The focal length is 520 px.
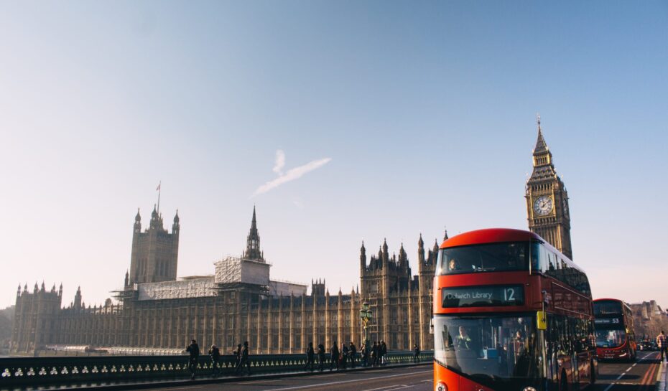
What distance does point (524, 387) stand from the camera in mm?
11836

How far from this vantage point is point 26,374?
70.1 ft

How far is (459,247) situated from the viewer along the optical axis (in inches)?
540

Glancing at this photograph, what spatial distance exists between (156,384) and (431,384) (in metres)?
12.1

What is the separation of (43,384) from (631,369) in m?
29.7

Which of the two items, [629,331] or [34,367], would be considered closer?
[34,367]

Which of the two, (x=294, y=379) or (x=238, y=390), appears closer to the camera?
(x=238, y=390)

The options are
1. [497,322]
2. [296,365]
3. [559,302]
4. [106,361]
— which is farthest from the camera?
[296,365]

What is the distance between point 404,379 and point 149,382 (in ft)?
39.3

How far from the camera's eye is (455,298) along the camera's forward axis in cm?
1304

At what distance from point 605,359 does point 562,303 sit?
28029 millimetres

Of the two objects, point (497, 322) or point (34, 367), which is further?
point (34, 367)

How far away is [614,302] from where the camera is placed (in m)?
34.1

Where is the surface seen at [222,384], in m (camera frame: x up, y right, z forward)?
(-8.69, -5.12, 23.83)

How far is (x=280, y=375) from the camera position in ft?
95.6

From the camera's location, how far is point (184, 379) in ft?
84.9

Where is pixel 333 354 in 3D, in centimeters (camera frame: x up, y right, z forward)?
(-1048, -2, 3419)

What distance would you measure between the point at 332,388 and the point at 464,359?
9596 mm

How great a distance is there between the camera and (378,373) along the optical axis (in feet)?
103

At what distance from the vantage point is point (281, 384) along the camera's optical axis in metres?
23.2

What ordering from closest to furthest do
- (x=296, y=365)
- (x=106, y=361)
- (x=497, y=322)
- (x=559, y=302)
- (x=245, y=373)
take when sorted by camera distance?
(x=497, y=322) < (x=559, y=302) < (x=106, y=361) < (x=245, y=373) < (x=296, y=365)

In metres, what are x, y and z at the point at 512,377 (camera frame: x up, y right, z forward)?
(-4.19, 4.10, 11.95)

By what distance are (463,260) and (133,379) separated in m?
18.4
